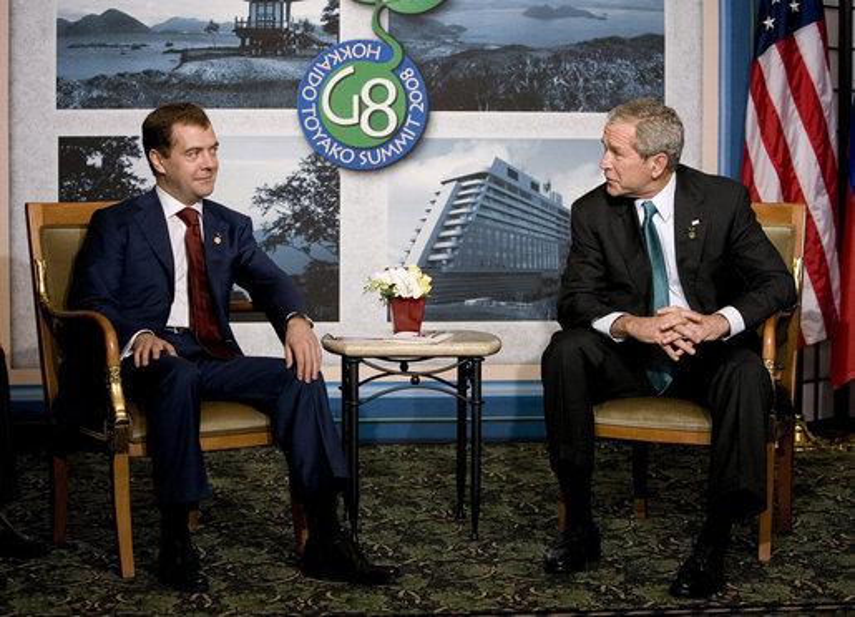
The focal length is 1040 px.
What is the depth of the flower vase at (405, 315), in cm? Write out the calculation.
Opposite edges: (408, 297), (408, 332)
Physical size ≈ 11.2 cm
Apparent size = 332 - 297 = 35 px
Depth = focal length · physical size / apparent size = 1040 · 11.2 / 35 = 332.8 cm
